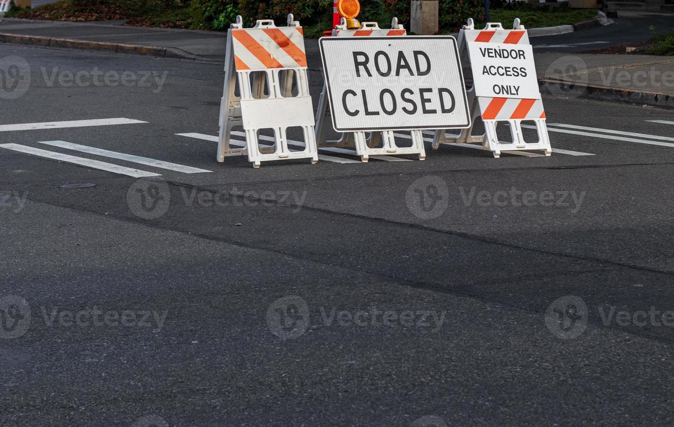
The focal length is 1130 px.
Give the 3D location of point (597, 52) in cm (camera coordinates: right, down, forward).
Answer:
(472, -291, 2033)

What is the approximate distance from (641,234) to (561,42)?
51.2 ft

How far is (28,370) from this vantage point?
5051 mm

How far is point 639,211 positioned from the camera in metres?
8.37

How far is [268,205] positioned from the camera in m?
8.67

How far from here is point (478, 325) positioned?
5.64 m

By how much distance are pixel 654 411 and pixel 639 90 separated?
38.7ft

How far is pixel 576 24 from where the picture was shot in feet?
85.0

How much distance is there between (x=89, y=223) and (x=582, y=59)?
1297cm

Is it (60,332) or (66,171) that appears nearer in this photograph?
(60,332)

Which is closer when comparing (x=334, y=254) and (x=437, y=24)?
(x=334, y=254)

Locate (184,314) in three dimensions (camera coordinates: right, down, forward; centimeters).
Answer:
(-79, 53, 585)

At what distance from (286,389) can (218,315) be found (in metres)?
1.14

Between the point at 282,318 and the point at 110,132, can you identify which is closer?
the point at 282,318

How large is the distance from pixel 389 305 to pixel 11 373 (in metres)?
2.00

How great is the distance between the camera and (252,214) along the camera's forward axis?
8.33 m

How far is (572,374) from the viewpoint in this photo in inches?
196

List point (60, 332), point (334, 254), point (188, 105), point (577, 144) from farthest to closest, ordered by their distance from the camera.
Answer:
1. point (188, 105)
2. point (577, 144)
3. point (334, 254)
4. point (60, 332)

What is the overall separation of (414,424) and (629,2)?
33.4 metres

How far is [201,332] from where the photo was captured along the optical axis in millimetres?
5543

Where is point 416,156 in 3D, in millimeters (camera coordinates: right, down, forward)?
(781, -558, 10996)

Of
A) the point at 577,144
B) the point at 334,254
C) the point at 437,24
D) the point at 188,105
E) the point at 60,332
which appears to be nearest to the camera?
the point at 60,332

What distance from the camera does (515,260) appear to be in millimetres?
6931
